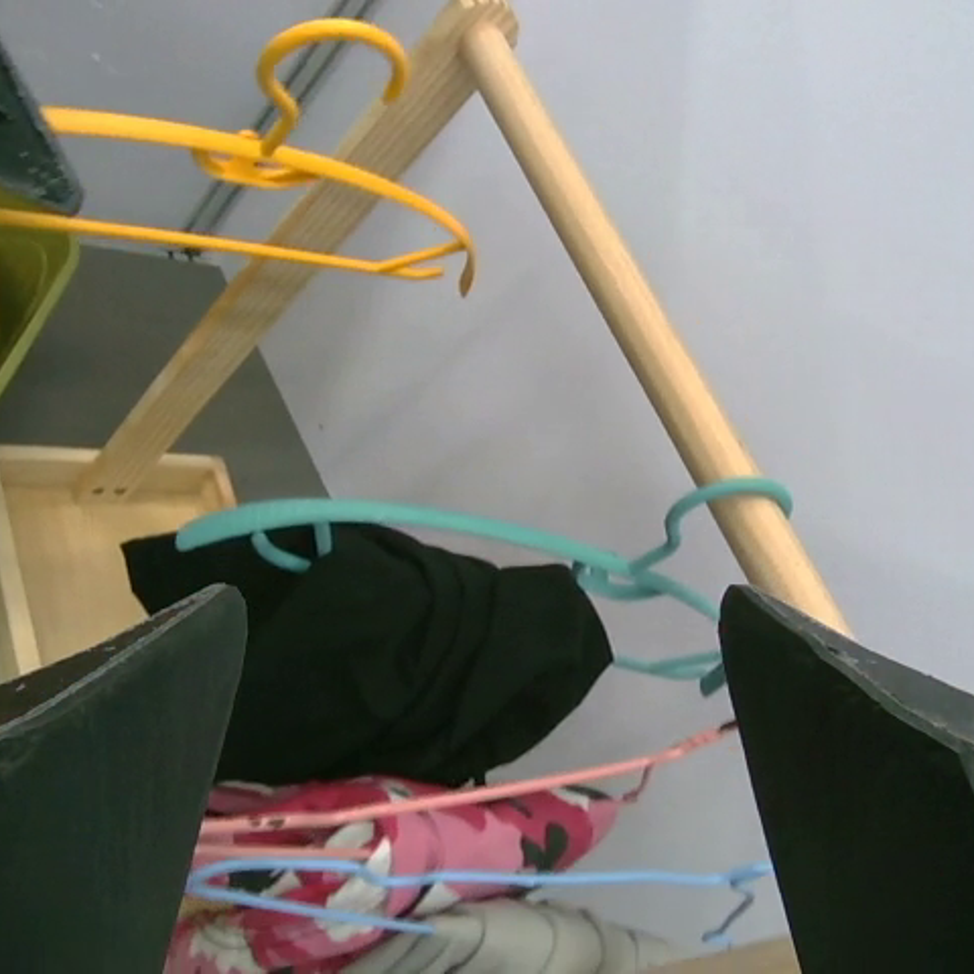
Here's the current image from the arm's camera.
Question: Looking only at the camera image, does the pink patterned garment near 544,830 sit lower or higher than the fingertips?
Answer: lower

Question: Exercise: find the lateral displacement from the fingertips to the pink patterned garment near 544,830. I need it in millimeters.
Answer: right: 30 mm

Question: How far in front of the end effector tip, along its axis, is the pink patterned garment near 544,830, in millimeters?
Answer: 68 mm

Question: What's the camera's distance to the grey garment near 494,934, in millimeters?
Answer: 390 mm

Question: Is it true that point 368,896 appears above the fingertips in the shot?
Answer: no

